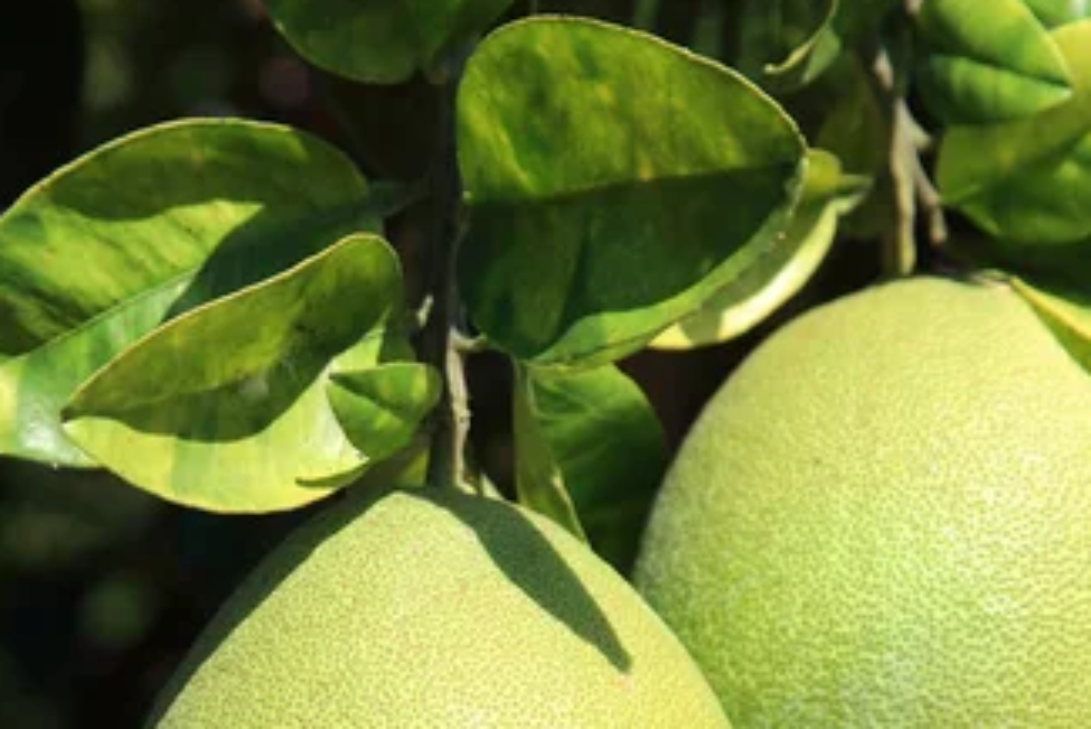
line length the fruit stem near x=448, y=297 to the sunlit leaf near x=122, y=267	3.2 inches.
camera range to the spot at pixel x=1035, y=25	34.7 inches.
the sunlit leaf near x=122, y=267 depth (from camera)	31.7 inches.
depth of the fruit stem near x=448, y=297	33.3 inches.
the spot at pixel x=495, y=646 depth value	31.2 inches.
